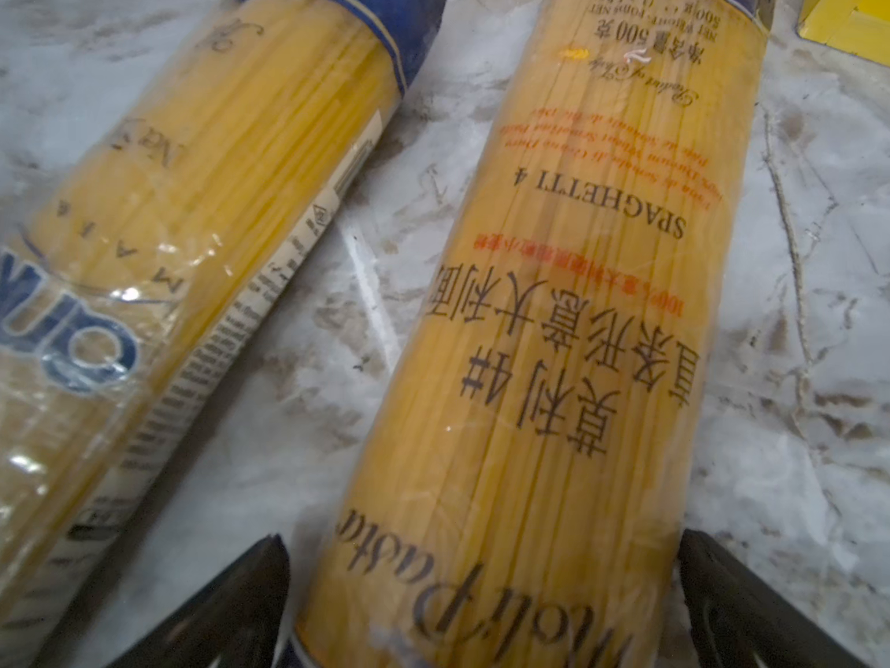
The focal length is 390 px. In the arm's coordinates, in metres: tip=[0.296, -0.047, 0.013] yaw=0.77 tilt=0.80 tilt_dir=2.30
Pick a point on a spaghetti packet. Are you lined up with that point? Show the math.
Spaghetti packet: pixel (569, 311)
Spot straight below the gripper: (483, 564)
Error right in the image ~ 0.019 m
Error up in the image ~ 0.053 m
Image right, in the arm's axes = (cos(yaw), sin(yaw)) = (cos(0.77), sin(0.77)) = (0.718, 0.696)
Image up, in the arm's axes = (-sin(yaw), cos(yaw)) = (-0.696, 0.718)
Move = error right * image right + error up * image up = 0.019 * (0.718, 0.696) + 0.053 * (-0.696, 0.718) = (-0.023, 0.051) m
Goal = tip + move = (0.296, -0.047) + (-0.023, 0.051) = (0.273, 0.004) m
Distance to move = sqrt((-0.023)**2 + 0.051**2) = 0.056 m
Lined up (within 0.02 m)? 0.056 >= 0.02, so no
